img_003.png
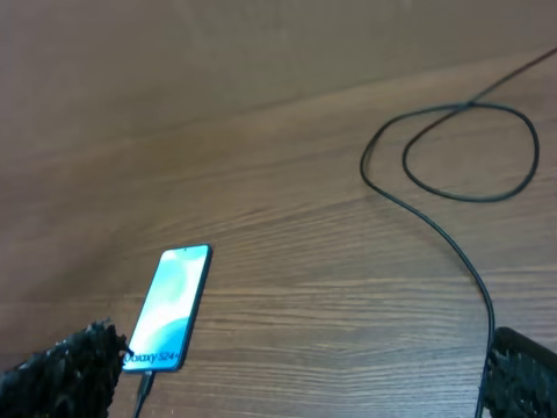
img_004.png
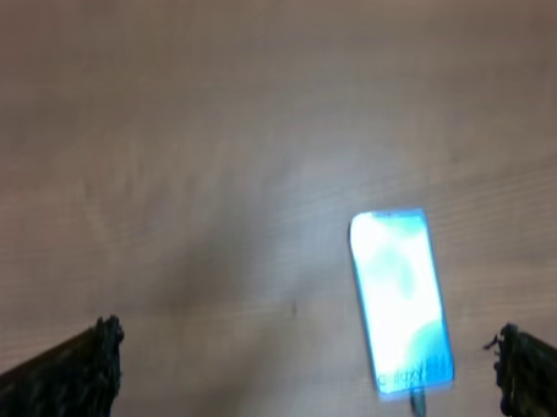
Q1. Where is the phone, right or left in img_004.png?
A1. Right.

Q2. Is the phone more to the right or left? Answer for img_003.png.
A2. Left.

